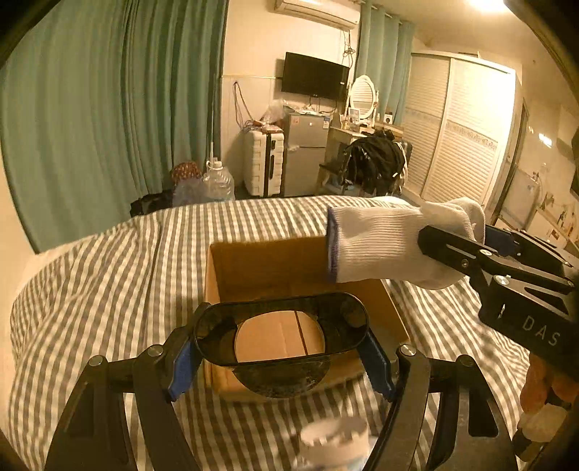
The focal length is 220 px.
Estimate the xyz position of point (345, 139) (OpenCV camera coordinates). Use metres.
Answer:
(0.637, -1.063, 1.945)

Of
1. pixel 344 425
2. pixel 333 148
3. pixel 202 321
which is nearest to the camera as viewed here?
pixel 202 321

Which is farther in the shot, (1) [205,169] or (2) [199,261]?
(1) [205,169]

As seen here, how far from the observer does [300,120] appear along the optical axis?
1691 mm

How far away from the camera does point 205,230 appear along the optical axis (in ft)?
1.460

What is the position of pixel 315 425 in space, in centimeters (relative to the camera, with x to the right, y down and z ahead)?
(4.6, 23.1, 21.9)

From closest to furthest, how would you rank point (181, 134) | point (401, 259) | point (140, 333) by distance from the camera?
point (401, 259) → point (140, 333) → point (181, 134)

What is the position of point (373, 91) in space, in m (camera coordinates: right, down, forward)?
(1.062, -1.791, 1.928)

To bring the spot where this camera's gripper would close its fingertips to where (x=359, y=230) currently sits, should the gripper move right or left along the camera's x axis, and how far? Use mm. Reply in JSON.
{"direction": "right", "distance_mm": 50}

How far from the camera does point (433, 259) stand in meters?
0.116

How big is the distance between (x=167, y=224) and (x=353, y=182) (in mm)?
1271

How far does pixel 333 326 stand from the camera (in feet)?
0.362

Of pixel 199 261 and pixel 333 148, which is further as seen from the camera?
pixel 333 148

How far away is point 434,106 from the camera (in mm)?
1752

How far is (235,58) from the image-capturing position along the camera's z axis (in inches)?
57.75

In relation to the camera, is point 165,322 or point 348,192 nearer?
point 165,322

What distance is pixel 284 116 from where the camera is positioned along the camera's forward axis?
1748 mm

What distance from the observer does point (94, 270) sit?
9.70 inches

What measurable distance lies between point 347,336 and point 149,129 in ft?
7.436

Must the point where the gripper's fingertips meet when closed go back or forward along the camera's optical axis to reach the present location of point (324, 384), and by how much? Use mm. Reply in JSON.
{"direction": "forward", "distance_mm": 87}

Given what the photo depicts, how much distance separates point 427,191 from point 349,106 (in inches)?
53.81

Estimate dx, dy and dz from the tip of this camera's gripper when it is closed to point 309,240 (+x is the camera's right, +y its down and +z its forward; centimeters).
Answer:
(4.1, -4.5, 19.0)

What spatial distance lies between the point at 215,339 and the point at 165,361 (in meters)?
0.033

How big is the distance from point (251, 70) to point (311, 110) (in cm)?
71.1

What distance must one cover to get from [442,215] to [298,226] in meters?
0.379

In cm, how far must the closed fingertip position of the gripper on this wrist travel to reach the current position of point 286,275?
23.0

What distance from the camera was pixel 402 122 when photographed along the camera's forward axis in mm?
2301
